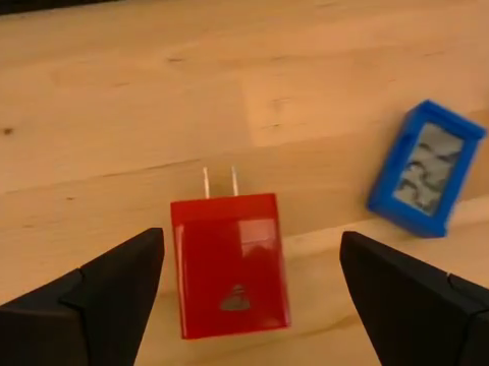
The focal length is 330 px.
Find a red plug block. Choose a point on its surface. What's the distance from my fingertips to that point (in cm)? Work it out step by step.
Where the fingertips would meet: pixel (250, 243), depth ≈ 11.0 cm
Red plug block: pixel (229, 261), depth ≈ 12.7 cm
Ahead = object depth - fingertip depth = 12.7 - 11.0 = 1.7 cm
Right of the fingertips ≈ -0.6 cm
Down from the fingertips ≈ 1.0 cm
Distance = √(ahead² + right² + down²) = √(1.7² + (-0.6)² + 1.0²) = 2.1 cm
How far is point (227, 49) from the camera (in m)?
0.18
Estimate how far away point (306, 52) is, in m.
0.18
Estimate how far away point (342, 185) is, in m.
0.17
